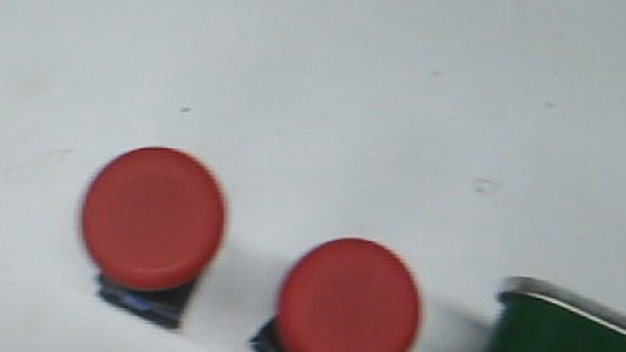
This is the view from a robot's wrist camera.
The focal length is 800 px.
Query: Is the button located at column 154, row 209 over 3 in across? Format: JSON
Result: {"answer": false}
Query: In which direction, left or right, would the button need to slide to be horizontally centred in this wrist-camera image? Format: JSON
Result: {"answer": "right"}
